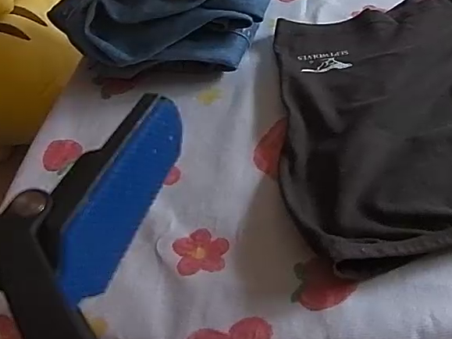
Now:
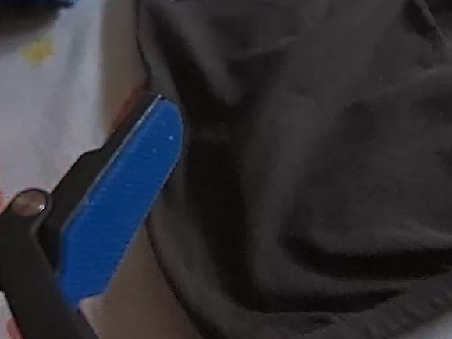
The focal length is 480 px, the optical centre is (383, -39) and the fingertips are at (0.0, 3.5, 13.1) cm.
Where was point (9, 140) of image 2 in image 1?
[189, 145]
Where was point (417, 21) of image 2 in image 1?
out of view
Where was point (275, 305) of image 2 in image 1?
[349, 234]
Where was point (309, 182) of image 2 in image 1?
[382, 174]
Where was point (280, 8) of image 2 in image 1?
[373, 81]
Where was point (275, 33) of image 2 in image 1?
[368, 94]
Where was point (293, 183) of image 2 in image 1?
[372, 174]
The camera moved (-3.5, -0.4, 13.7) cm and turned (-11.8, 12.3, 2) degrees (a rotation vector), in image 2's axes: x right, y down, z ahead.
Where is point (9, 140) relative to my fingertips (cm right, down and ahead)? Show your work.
In image 1: (189, 145)
Lens distortion: too large to triangulate
Depth ≈ 15.3 cm
Right of the camera ≈ -16.6 cm
Down from the camera ≈ 7.9 cm
Offset = (right, down, depth) - fingertips = (-16.6, 7.9, 15.3) - (0.0, 3.5, 13.1) = (-16.6, 4.4, 2.2) cm
Between the fingers? no
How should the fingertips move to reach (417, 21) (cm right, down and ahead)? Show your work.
In image 1: out of view, so can't triangulate
Depth ≈ 23.1 cm
Right of the camera = (x - centre x) × depth / focal length = (417 - 383) × 23.1 / 480 = 1.6 cm
Down from the camera = (y - centre y) × depth / focal length = (21 - (-39)) × 23.1 / 480 = 2.9 cm
Offset = (right, down, depth) - fingertips = (1.6, 2.9, 23.1) - (0.0, 3.5, 13.1) = (1.6, -0.6, 10.0) cm
Between the fingers? no
